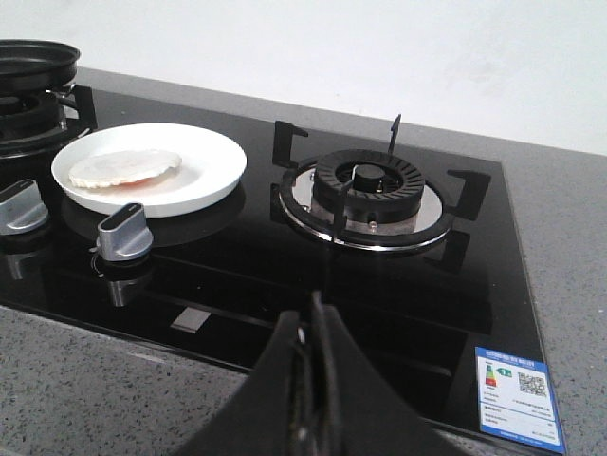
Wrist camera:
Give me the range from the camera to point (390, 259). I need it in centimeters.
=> 40.1 centimeters
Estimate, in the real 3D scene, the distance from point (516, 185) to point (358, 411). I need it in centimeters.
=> 54.9 centimeters
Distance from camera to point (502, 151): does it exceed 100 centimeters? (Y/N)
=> N
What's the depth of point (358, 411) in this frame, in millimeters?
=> 71 millimeters
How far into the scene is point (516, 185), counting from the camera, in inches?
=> 21.9 inches
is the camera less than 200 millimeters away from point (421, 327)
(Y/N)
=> N
